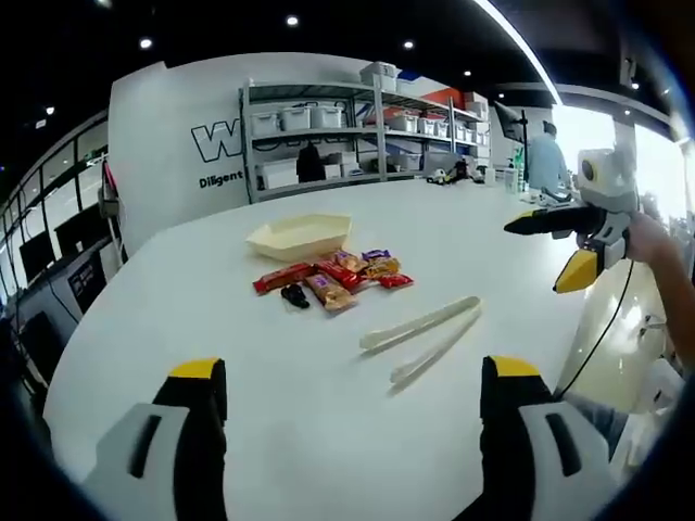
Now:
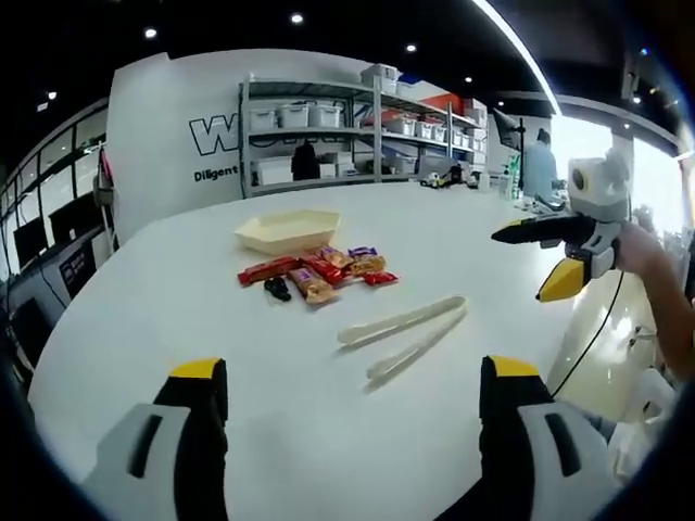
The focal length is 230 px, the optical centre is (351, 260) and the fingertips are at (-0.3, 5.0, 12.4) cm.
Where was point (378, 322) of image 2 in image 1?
[396, 327]
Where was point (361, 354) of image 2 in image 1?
[378, 359]
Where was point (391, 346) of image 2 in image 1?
[410, 351]
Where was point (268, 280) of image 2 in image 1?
[285, 288]
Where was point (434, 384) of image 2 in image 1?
[452, 386]
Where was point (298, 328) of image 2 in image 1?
[315, 335]
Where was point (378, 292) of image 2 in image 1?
[394, 295]
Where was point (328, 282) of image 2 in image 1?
[345, 288]
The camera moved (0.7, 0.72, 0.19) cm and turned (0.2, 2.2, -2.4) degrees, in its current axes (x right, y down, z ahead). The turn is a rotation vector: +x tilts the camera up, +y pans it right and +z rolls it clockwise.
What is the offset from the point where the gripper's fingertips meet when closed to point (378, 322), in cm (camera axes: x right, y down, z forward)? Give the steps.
Same point in image 1: (396, 327)
Lens distortion: small
With the camera's turn undone = (396, 327) rotated by (-0.2, -2.2, 2.4) degrees = (384, 329)
Parallax in y = 329 - 322 = 7 px, too small to triangulate
Depth by eye ~ 20.6 cm
Right of the camera ~ 2.5 cm
Down from the camera ~ 5.7 cm
Offset = (right, down, depth) - fingertips = (2.5, 5.7, 20.6) - (-0.3, 5.0, 12.4) = (2.8, 0.7, 8.2) cm
Is that point where the fingertips would close? no
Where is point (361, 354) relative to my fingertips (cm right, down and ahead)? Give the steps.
Same point in image 1: (378, 359)
Lens distortion: small
With the camera's turn undone = (378, 359) rotated by (-0.2, -2.2, 2.4) degrees = (365, 360)
Parallax in y = 360 - 354 = 6 px, too small to triangulate
Depth by eye ~ 17.8 cm
Right of the camera ~ 0.8 cm
Down from the camera ~ 7.7 cm
Offset = (right, down, depth) - fingertips = (0.8, 7.7, 17.8) - (-0.3, 5.0, 12.4) = (1.1, 2.7, 5.4) cm
Is that point where the fingertips would close? no
